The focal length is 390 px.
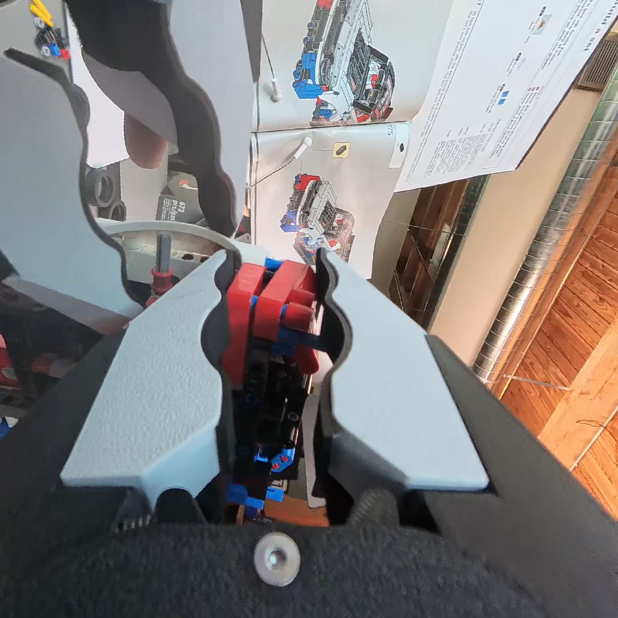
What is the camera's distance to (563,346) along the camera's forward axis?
12.958ft

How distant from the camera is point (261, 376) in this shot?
12.8 cm

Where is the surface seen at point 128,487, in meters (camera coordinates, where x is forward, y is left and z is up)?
(0.061, 0.029, -0.028)

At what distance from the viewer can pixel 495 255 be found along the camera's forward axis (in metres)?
4.008

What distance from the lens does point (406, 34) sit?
36.5 centimetres

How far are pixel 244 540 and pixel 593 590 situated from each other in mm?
46

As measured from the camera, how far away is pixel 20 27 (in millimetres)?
275

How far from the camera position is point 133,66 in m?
0.093

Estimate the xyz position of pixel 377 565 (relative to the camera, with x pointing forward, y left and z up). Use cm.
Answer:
(5.2, -0.8, -3.2)

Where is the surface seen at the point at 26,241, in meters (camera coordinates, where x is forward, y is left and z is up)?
(0.071, 0.056, 0.013)

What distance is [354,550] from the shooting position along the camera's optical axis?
2.08 inches

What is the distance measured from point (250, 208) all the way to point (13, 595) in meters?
0.487

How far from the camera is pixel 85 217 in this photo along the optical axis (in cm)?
8.0

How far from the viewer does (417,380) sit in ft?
0.274
